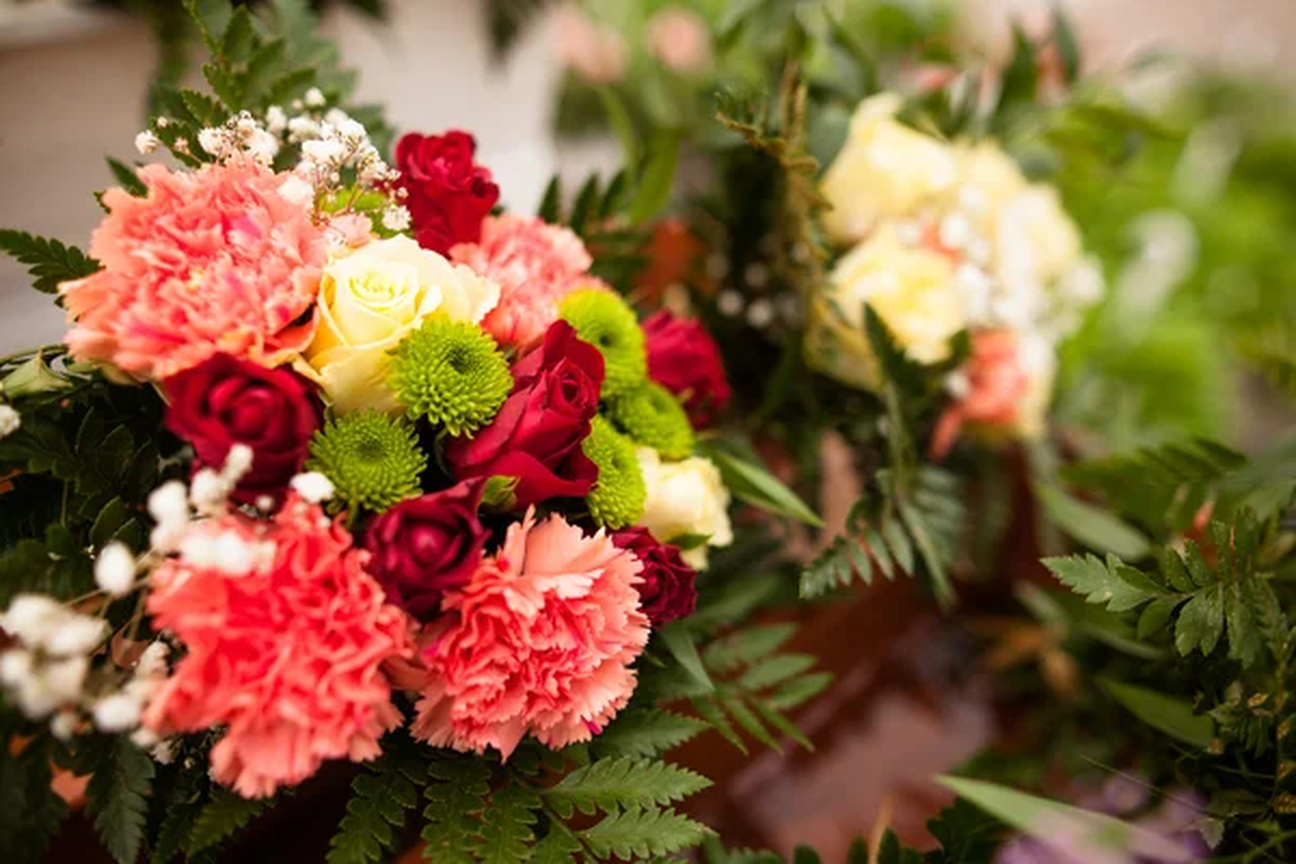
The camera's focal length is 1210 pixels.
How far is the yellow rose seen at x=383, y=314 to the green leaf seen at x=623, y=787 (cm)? 15.2
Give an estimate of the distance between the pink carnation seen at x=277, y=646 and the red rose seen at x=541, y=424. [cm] 9.0
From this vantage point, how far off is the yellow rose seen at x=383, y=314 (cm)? 33.0
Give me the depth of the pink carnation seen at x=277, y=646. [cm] 29.9
